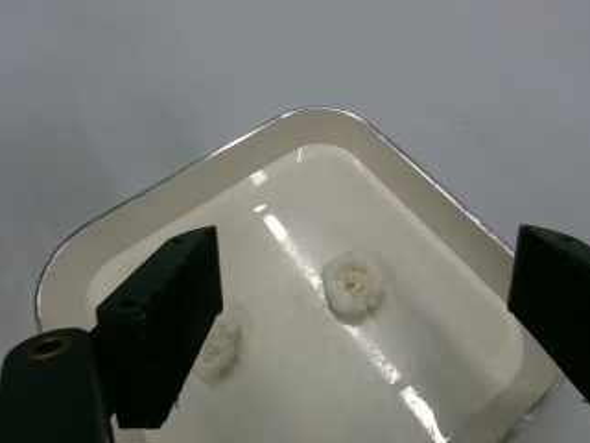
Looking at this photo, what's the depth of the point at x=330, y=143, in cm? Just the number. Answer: 19.3
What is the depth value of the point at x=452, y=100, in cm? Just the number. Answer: 20.2
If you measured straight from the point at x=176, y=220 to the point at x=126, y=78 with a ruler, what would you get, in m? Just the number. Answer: 0.118
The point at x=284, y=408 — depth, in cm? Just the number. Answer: 13.5
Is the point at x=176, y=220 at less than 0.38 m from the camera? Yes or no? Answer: yes
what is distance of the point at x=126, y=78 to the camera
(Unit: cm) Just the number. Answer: 24.9
